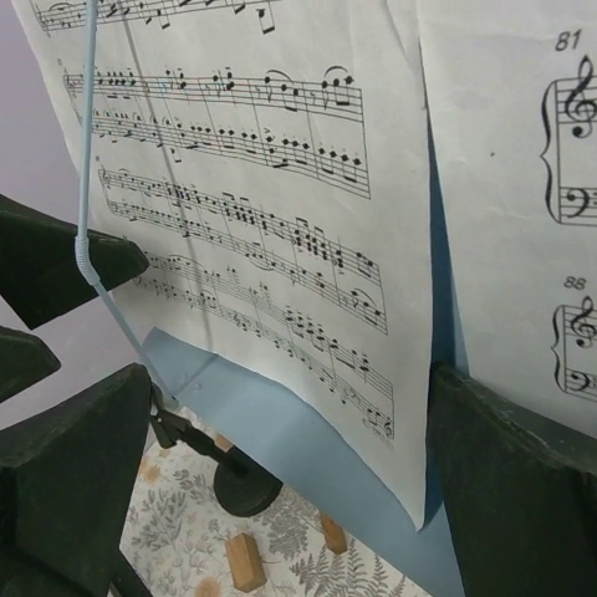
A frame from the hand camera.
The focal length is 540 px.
the pages located at column 254, row 185 distance along gripper axis - 2.0 inches
sideways alignment to the pages located at column 254, row 185 - 0.4 inches to the left
